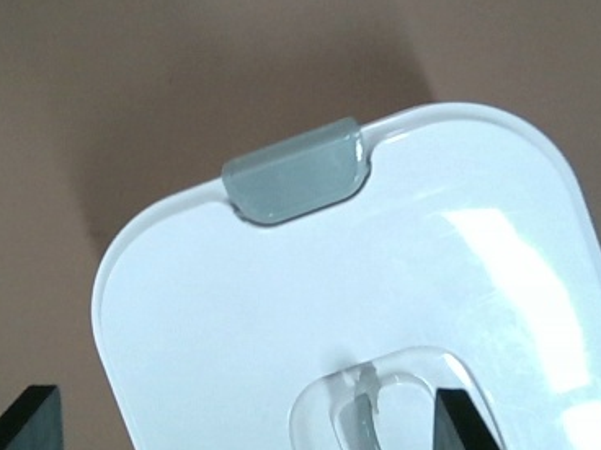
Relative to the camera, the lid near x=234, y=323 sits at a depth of 29.4 cm.
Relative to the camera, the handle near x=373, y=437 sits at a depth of 30.2 cm.
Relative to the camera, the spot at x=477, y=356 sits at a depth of 29.5 cm.
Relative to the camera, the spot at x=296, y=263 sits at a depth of 28.8 cm.
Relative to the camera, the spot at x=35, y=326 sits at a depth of 45.1 cm.
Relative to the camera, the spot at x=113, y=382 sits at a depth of 30.0 cm.
